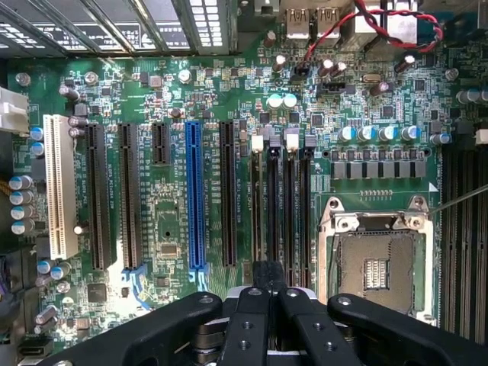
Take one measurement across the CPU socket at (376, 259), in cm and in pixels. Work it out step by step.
True size ~ 7.8 cm
Edge pixels: (317, 261), (432, 259)
Size in the image = sqrt((432 - 317)**2 + (261 - 259)**2) = 115 px
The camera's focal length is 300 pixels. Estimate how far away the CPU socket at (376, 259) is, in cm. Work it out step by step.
Distance = focal length * true size / size in the image = 300 * 7.8 / 115 = 20.3 cm
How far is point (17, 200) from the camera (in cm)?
18.3
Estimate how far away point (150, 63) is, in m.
0.189
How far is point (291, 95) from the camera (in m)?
0.184
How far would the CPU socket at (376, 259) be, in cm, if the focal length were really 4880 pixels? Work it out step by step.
Distance = focal length * true size / size in the image = 4880 * 7.8 / 115 = 331.0 cm
